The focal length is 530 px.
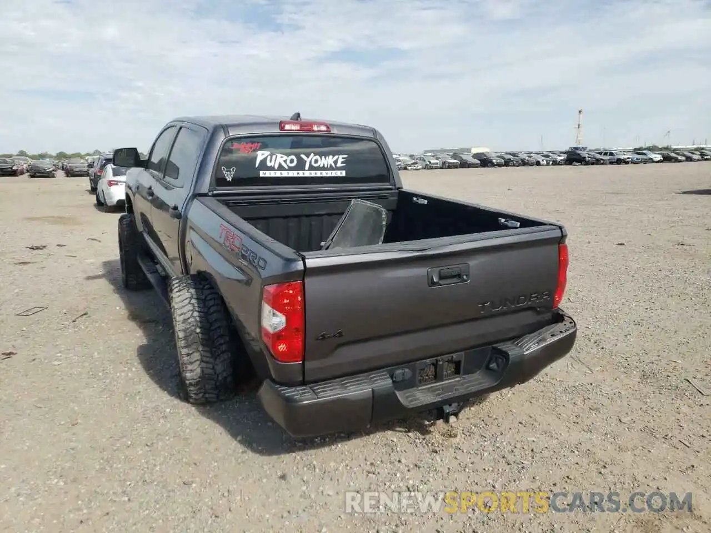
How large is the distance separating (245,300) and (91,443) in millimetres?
1423

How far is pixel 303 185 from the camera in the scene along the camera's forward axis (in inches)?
178

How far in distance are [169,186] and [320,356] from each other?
2.75 metres

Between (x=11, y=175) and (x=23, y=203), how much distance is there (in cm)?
2837

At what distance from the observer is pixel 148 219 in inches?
215

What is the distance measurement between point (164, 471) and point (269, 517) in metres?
0.74

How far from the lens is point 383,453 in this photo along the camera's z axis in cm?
321

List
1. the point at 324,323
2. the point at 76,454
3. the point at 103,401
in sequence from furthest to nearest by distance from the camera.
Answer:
1. the point at 103,401
2. the point at 76,454
3. the point at 324,323

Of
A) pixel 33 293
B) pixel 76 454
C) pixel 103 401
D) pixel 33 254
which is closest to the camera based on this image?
pixel 76 454

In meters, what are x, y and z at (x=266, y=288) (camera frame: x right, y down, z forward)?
(-0.43, 0.11, 2.60)

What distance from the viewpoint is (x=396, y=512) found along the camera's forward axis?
2.75 m

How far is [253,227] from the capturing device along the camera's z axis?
10.2ft

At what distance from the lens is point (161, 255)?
5051 mm

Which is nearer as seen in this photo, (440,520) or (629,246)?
(440,520)

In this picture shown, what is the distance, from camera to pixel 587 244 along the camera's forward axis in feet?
30.6

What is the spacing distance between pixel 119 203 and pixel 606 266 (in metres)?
12.1

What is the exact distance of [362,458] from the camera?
3160mm

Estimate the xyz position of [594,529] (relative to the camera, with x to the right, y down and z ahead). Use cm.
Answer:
(117, 129, 262)

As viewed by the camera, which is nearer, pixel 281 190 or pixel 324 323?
pixel 324 323

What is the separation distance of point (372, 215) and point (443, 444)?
6.16 feet

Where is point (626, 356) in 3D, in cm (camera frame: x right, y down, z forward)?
(230, 76, 452)

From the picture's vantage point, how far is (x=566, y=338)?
11.1ft
